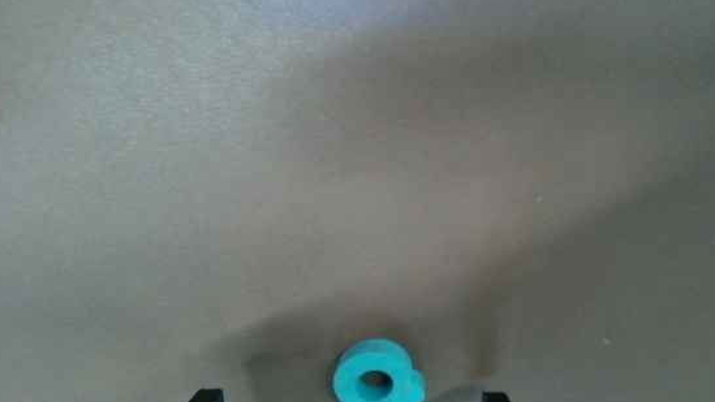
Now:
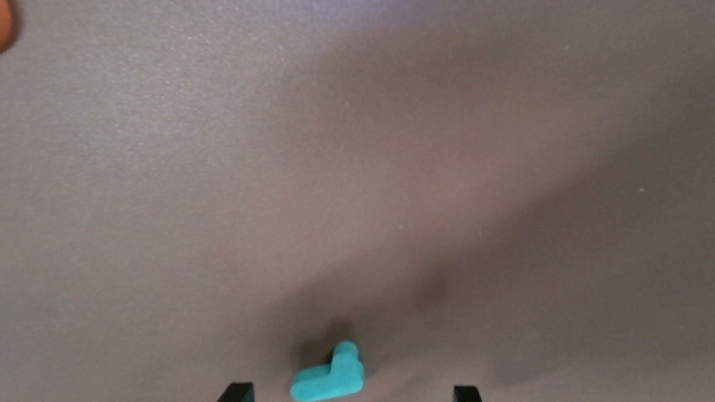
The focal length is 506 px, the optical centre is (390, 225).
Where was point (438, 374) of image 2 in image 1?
out of view
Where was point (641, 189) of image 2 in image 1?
[606, 341]
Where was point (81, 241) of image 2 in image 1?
[35, 325]
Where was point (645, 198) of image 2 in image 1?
[609, 350]
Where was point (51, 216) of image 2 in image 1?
[6, 298]
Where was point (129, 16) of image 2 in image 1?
[97, 120]
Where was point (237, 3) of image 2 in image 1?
[206, 120]
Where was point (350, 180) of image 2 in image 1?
[308, 300]
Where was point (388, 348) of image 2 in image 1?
out of view
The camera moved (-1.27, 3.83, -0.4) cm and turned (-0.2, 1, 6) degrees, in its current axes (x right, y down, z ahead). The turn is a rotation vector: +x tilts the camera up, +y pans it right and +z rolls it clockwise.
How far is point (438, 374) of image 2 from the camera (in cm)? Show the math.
Match in image 1: out of view, so can't triangulate
Depth by eye ≈ 17.6 cm
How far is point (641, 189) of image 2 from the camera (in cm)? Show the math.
Match in image 1: (606, 341)
Lens distortion: small
With the camera's turn undone = (606, 341) rotated by (0.2, -1, -6) degrees = (606, 316)
Disparity in y = 316 - 189 = 127 px
Pixels from centre = 316 - 225 = 91 px
Depth = (focal length * move down - pixels from centre * move ahead) / disparity = (506 * 3.83 - 91 * (-0.4)) / 127 = (1937.98 - (-36.4)) / 127 = 1974.38 / 127 = 15.5 cm
